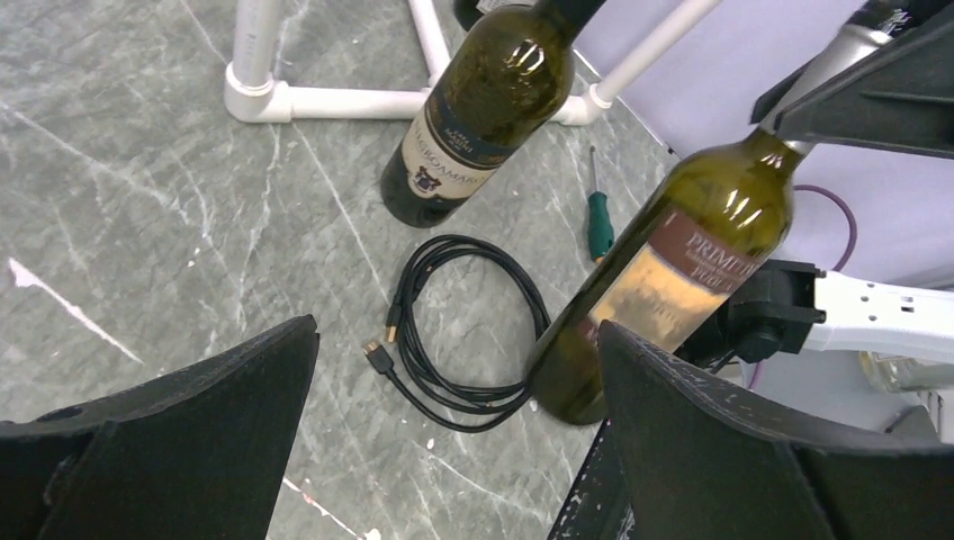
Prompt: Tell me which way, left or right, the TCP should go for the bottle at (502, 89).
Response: Going by the photo, right.

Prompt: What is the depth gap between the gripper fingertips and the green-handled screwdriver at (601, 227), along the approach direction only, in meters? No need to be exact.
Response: 0.29 meters ahead.

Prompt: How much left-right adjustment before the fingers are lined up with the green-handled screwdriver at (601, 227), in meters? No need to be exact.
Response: Something like 0.14 meters right.

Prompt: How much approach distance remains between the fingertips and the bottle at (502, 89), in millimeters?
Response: Roughly 183 millimeters ahead of the tips.

